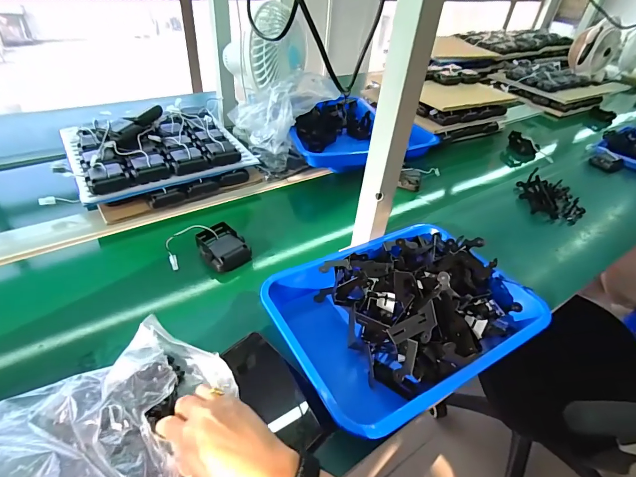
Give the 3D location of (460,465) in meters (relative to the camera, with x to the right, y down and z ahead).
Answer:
(0.424, 0.674, 1.055)

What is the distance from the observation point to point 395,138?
19.94 inches

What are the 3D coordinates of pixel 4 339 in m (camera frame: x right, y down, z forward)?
(-0.441, 0.142, 0.500)

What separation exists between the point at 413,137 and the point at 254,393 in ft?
3.086

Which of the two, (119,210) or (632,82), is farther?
(632,82)

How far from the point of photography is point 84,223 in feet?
2.407

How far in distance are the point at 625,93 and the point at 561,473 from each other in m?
1.878

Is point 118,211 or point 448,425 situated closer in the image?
point 118,211

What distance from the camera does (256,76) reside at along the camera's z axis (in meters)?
0.795

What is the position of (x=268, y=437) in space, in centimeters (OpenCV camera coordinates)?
(-4.6, 18.3, 32.8)

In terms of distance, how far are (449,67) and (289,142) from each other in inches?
30.12

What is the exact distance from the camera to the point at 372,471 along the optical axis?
3.555ft

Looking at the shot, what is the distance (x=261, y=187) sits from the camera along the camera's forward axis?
824mm

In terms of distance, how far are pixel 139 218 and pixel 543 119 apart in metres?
1.493

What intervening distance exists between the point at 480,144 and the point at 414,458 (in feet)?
3.286

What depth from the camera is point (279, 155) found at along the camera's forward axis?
2.755 ft

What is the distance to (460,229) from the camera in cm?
80.7

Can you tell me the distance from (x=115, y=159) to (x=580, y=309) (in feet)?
4.193

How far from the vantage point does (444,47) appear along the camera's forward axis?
157.7 centimetres

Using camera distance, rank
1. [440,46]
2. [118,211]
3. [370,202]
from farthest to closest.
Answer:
[440,46]
[118,211]
[370,202]

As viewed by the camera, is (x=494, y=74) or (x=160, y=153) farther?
(x=494, y=74)

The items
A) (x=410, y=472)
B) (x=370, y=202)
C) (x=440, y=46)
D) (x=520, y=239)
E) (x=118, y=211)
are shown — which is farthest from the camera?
(x=440, y=46)

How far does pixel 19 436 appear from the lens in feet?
1.185
